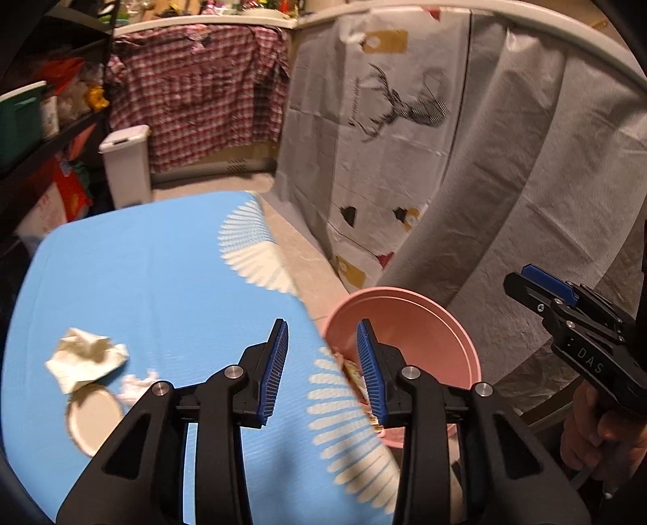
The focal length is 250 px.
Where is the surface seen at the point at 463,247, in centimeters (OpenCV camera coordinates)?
(23.6, -2.6, 37.4)

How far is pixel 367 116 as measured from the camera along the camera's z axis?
47.1 centimetres

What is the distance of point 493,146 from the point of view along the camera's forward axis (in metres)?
0.277

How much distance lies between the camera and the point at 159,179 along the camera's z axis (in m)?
0.968

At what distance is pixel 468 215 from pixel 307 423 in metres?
0.365

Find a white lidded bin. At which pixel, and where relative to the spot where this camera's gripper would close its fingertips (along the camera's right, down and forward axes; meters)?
(126, 165), offset (-0.723, -0.392, 0.516)

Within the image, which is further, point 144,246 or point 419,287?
point 419,287

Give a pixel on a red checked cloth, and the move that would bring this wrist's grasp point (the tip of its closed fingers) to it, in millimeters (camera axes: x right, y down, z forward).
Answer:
(202,93), offset (-511, -752, 645)

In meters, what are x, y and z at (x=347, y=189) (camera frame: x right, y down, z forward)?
(0.059, -0.190, 0.618)

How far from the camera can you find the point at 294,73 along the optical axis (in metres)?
0.812

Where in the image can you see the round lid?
[91,420]

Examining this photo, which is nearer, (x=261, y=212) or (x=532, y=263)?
(x=532, y=263)

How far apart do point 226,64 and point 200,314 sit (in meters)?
1.052

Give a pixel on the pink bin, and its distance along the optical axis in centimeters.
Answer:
[425,323], 39.4 centimeters

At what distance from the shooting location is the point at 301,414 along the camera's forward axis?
0.193 metres

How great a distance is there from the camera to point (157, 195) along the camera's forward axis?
0.937 m

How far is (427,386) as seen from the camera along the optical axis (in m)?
0.068

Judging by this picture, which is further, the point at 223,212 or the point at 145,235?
the point at 223,212

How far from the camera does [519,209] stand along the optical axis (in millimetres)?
290

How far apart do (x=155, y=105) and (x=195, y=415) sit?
1151mm

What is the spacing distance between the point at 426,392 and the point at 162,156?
119.6 cm
